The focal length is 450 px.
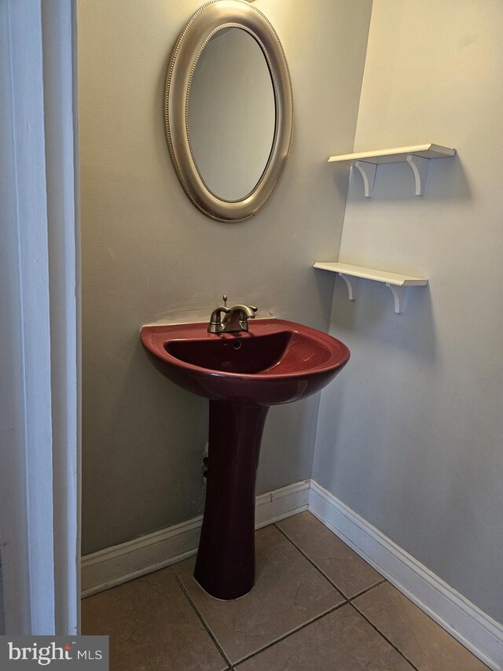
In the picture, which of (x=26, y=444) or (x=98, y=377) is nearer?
(x=26, y=444)

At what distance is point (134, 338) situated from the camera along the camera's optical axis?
1.33m

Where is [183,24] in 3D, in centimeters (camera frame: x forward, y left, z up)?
(119, 18, 82)

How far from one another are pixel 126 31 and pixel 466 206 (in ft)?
3.33

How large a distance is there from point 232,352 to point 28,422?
77cm

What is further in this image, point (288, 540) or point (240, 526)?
point (288, 540)

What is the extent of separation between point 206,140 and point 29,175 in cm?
79

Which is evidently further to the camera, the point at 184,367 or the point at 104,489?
the point at 104,489

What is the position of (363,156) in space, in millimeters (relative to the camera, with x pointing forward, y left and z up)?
(1432, -356, 567)

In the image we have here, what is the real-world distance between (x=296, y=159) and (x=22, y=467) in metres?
1.24

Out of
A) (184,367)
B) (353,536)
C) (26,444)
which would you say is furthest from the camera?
(353,536)

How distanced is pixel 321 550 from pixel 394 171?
4.57ft

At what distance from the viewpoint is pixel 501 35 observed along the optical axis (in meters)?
1.17

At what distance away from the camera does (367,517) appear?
5.54 ft

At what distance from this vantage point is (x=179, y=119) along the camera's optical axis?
122 cm

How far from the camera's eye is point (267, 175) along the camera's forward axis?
1.42 metres

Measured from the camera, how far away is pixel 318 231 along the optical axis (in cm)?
163

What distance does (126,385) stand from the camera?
1354 mm

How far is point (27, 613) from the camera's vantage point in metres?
0.77

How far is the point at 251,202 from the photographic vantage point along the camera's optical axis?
4.64 ft

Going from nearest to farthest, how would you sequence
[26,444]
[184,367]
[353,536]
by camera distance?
[26,444]
[184,367]
[353,536]

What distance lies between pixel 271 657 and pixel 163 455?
66 cm

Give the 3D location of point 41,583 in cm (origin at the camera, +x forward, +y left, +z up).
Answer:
(76, 35, -42)
